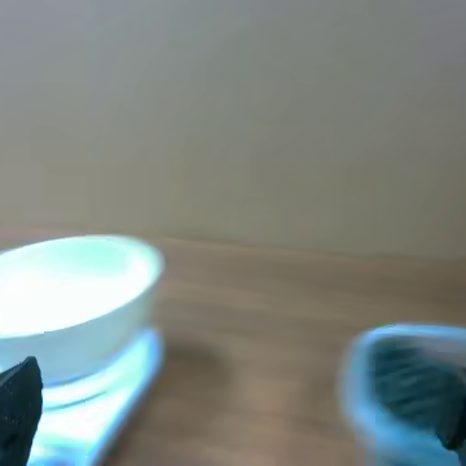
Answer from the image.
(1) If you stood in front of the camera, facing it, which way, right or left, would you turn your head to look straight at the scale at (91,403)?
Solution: right
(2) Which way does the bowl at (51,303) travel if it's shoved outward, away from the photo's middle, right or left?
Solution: left
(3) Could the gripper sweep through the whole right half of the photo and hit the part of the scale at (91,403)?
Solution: no
